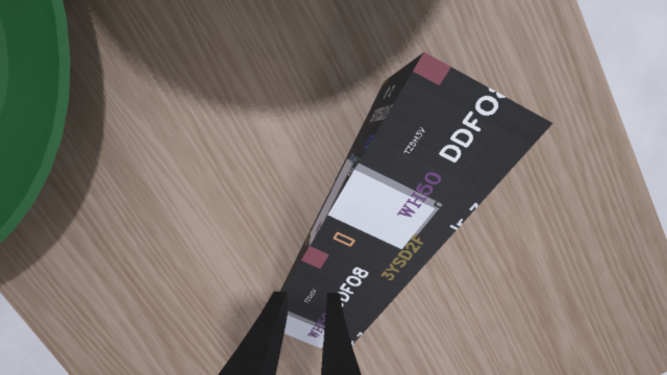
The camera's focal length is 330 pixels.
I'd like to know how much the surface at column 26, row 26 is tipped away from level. 29 degrees
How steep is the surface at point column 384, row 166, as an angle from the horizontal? 23 degrees
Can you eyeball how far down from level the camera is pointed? 80 degrees
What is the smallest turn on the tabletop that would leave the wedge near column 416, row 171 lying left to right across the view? 64 degrees
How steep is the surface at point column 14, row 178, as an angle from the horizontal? 32 degrees
